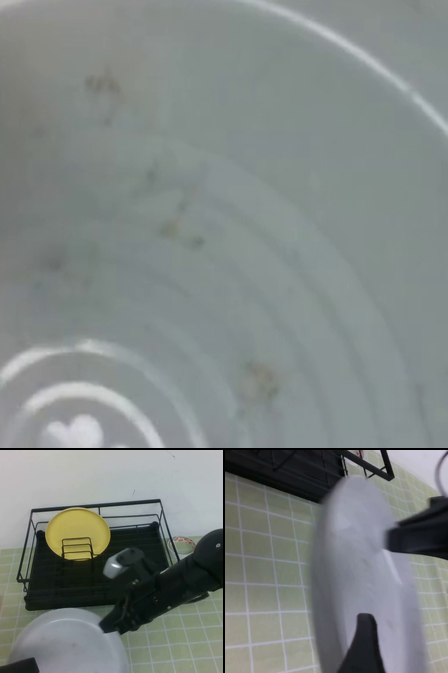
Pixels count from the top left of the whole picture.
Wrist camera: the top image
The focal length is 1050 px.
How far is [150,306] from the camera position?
182 millimetres

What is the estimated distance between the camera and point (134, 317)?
183mm

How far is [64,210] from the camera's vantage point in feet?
0.62

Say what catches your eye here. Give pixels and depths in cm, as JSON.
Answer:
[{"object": "plate", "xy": [164, 341], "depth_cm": 18.0}]

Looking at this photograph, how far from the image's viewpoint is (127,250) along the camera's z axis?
0.609 feet

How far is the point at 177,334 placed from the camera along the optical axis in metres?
0.18

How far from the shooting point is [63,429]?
18.3 cm

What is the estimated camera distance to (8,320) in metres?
0.19
